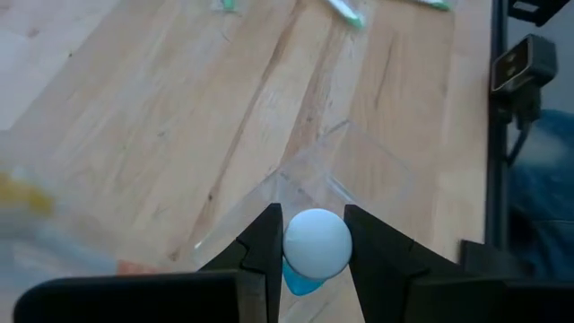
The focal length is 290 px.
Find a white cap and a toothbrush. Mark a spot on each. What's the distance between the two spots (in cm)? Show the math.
White cap: pixel (317, 242), depth ~ 8.8 cm
Toothbrush: pixel (353, 17), depth ~ 33.2 cm
Gap across the image ~ 20.3 cm
Depth gap = 33.2 - 8.8 = 24.4 cm
Total distance = sqrt(gap across the image**2 + depth gap**2) = sqrt(20.3**2 + 24.4**2) = 31.7 cm
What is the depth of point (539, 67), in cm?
26.0
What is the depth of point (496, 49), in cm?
33.4
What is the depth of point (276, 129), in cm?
27.3
